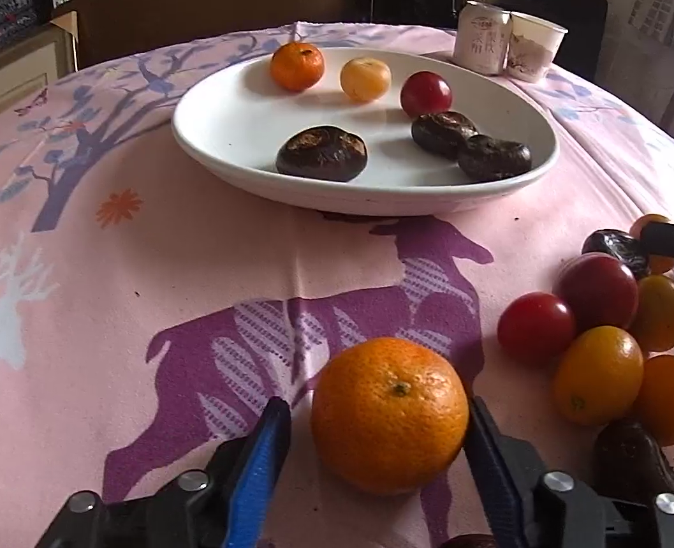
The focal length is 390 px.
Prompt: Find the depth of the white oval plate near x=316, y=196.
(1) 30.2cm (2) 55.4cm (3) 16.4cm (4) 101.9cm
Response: 3

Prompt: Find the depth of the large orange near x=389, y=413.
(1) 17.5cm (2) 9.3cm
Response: 2

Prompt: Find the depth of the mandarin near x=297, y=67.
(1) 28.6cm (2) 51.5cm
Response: 1

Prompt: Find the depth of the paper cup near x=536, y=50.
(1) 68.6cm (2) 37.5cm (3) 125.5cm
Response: 2

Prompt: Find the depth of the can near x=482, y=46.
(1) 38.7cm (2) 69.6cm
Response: 1

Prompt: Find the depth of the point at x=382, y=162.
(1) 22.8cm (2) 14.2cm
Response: 1

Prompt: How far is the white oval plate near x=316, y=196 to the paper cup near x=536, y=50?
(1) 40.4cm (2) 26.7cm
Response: 1

